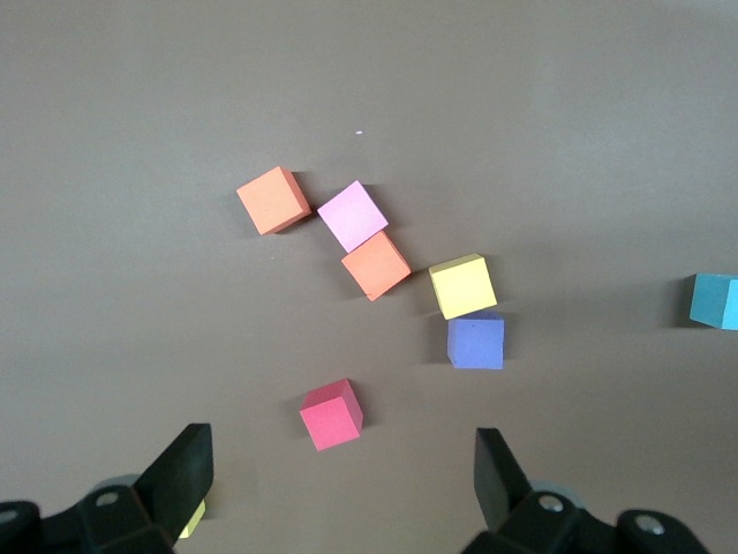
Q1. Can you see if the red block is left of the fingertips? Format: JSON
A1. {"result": true}

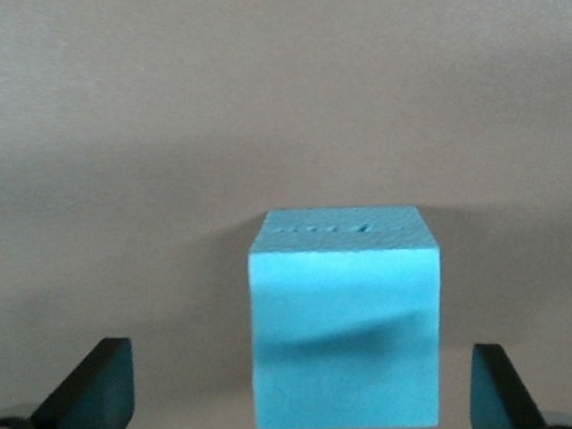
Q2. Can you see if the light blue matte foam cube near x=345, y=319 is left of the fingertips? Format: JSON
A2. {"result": false}

